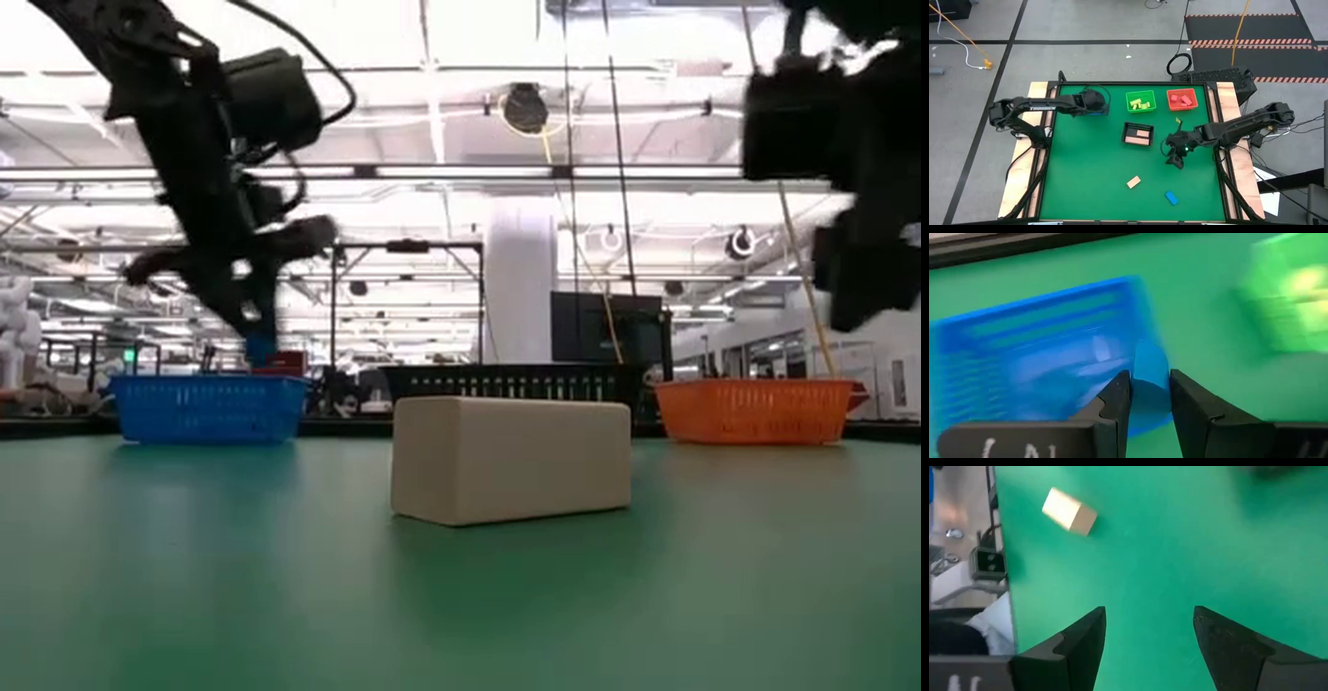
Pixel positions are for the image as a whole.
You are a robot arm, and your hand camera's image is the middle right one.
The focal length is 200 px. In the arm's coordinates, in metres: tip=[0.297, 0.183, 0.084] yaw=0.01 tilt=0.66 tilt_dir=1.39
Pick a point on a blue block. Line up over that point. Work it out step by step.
Blue block: pixel (1151, 378)
Going straight down, the gripper lands at: (1148, 382)
Error right in the image: about -0.004 m
Error up in the image: about -0.001 m
Image right, in the arm's axes = (cos(yaw), sin(yaw)) = (cos(0.01), sin(0.01)) = (1.000, 0.010)
Image up, in the arm's axes = (-sin(yaw), cos(yaw)) = (-0.010, 1.000)
Move = error right * image right + error up * image up = -0.004 * (1.000, 0.010) + (-0.001) * (-0.010, 1.000) = (-0.004, -0.001) m
New position = tip + move = (0.297, 0.183) + (-0.004, -0.001) = (0.293, 0.182) m
Length of the move = sqrt((-0.004)^2 + (-0.001)^2) = 0.004 m
Lined up already (within 0.02 m)? 0.004 < 0.02, so yes
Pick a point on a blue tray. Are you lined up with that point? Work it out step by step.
Blue tray: pixel (1035, 352)
Going straight down, the gripper lands at: (1148, 382)
Error right in the image: about -0.089 m
Error up in the image: about 0.038 m
Image right, in the arm's axes = (cos(yaw), sin(yaw)) = (cos(0.01), sin(0.01)) = (1.000, 0.010)
Image up, in the arm's axes = (-sin(yaw), cos(yaw)) = (-0.010, 1.000)
Move = error right * image right + error up * image up = -0.089 * (1.000, 0.010) + 0.038 * (-0.010, 1.000) = (-0.089, 0.037) m
New position = tip + move = (0.297, 0.183) + (-0.089, 0.037) = (0.208, 0.220) m
Length of the move = sqrt((-0.089)^2 + 0.037^2) = 0.096 m
Lined up (within 0.02 m)? 0.096 >= 0.02, so no
